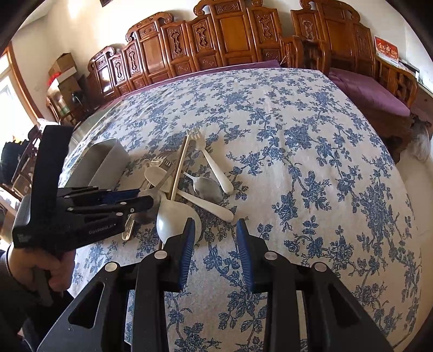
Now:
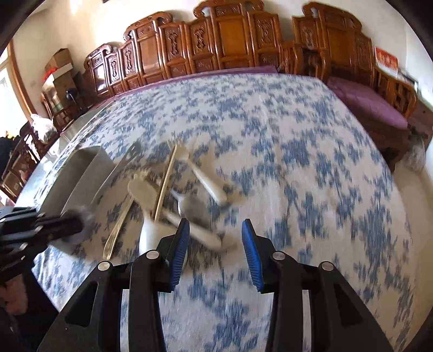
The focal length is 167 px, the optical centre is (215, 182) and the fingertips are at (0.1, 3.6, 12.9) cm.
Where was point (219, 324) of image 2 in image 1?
[234, 292]
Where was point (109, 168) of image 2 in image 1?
[125, 159]
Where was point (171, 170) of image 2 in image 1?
[185, 157]
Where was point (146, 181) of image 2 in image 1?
[162, 168]
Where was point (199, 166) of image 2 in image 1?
[210, 152]
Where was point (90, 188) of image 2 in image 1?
[107, 179]
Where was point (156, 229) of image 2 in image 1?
[172, 209]
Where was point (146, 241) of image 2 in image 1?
[162, 221]
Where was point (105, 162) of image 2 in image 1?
[122, 154]
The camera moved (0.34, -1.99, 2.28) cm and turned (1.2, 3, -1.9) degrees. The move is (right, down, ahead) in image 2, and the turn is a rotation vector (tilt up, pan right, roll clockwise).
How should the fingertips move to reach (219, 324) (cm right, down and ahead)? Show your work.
Same point in image 1: (234, 292)
Lens distortion: too large to triangulate
Depth by eye ~ 11.5 cm
Right of the camera ~ 0.4 cm
Down from the camera ~ 13.3 cm
From the fingertips = (right, down, depth) - fingertips = (0.4, 13.3, 11.5) - (0.1, 3.6, 12.9) = (0.3, 9.7, -1.4) cm
Would closing now pinch that exact spot? no
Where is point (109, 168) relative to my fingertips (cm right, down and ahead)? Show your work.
Same point in image 1: (125, 159)
Lens distortion: too large to triangulate
Depth by eye ~ 27.4 cm
Right of the camera ~ -20.4 cm
Down from the camera ~ -2.7 cm
From the fingertips = (right, down, depth) - fingertips = (-20.4, -2.7, 27.4) - (0.1, 3.6, 12.9) = (-20.5, -6.3, 14.5) cm
Would closing now pinch that exact spot? no
